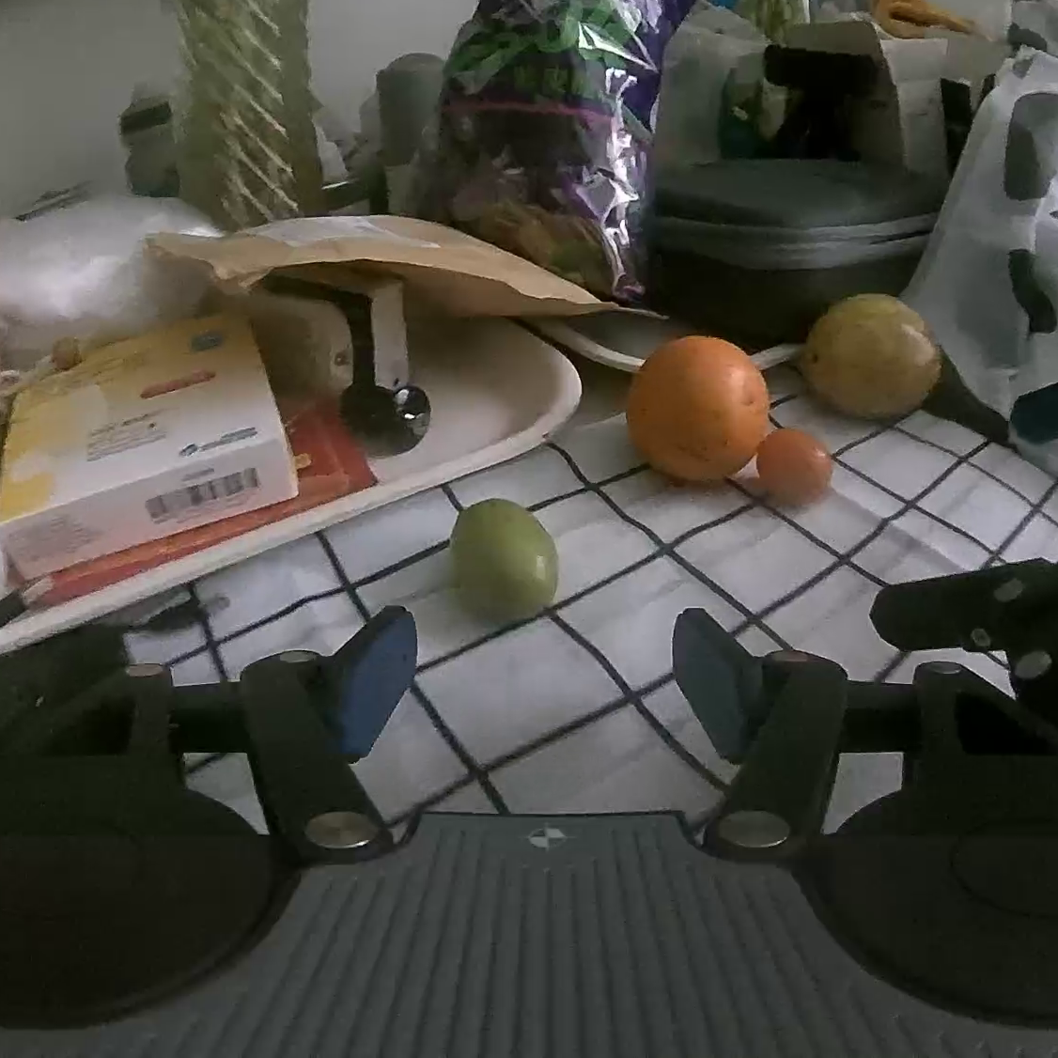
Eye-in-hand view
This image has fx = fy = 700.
Which has the shorter real-world length, the yellow-green rounded fruit seen at x=871, y=354 or the small green oval fruit seen at x=505, y=558?
Answer:
the small green oval fruit
From the camera's view, to reach the yellow-green rounded fruit seen at x=871, y=354, which way must the cream oval tray seen at x=514, y=411 travel horizontally?
Answer:
right
From the camera's view, to reach the dark grey zipped case seen at x=786, y=241, which way must the yellow-and-white cardboard box seen at x=147, y=439 travel horizontally?
Answer:
right
Should the small orange-red round fruit seen at x=796, y=467 go left or right if it is to be horizontally centred in this photo?
Answer:
left
